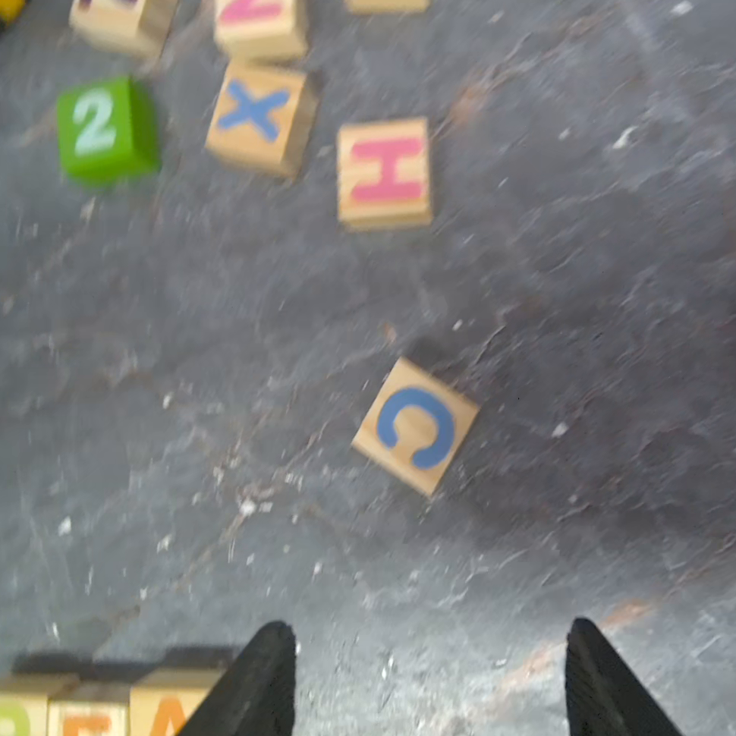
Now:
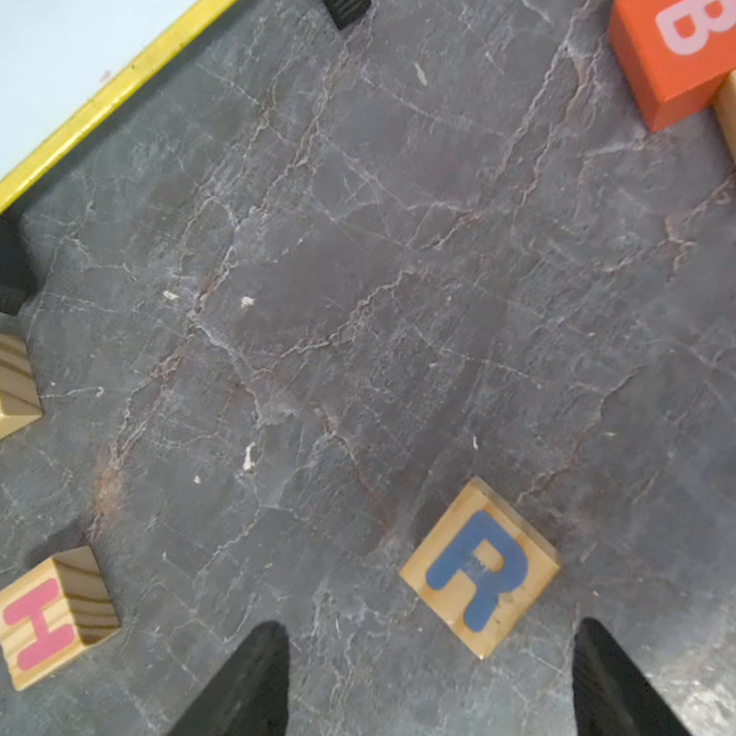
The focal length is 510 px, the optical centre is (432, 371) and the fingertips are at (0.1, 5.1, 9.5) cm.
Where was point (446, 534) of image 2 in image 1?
out of view
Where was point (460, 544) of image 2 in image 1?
out of view
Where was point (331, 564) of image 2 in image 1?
[665, 257]
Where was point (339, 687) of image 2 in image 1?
[628, 354]
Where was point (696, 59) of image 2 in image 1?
out of view
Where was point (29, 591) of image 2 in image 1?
[388, 138]
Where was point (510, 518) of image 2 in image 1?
out of view
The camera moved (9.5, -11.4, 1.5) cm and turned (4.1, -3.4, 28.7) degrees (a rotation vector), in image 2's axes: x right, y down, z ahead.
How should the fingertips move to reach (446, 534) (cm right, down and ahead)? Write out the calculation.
Same point in image 1: out of view, so can't triangulate
Depth by eye ≈ 13.3 cm
Right of the camera ≈ 0.4 cm
Down from the camera ≈ 4.0 cm
From the fingertips = (right, down, depth) - fingertips = (0.4, 4.0, 13.3) - (0.1, 5.1, 9.5) = (0.3, -1.1, 3.8) cm
Between the fingers? no
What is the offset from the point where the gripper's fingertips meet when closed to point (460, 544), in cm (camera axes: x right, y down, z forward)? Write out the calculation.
Same point in image 1: out of view, so can't triangulate
Depth by eye ≈ 13.1 cm
Right of the camera ≈ 0.7 cm
Down from the camera ≈ 4.1 cm
From the fingertips = (right, down, depth) - fingertips = (0.7, 4.1, 13.1) - (0.1, 5.1, 9.5) = (0.6, -1.0, 3.6) cm
Between the fingers? no
